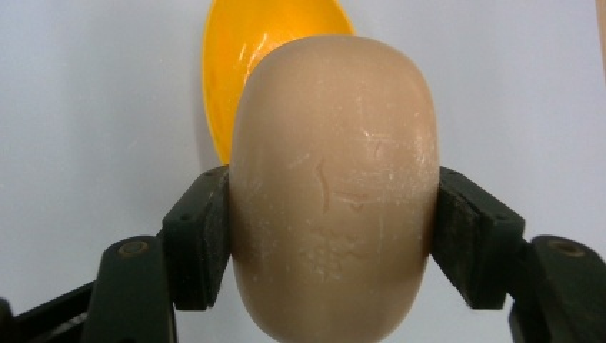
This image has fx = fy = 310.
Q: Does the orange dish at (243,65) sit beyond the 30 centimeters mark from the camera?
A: no
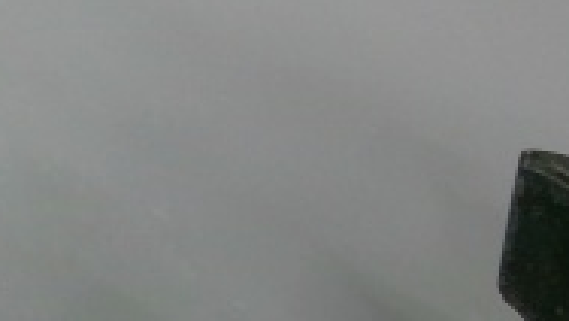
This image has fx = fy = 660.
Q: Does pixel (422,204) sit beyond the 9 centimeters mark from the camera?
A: yes
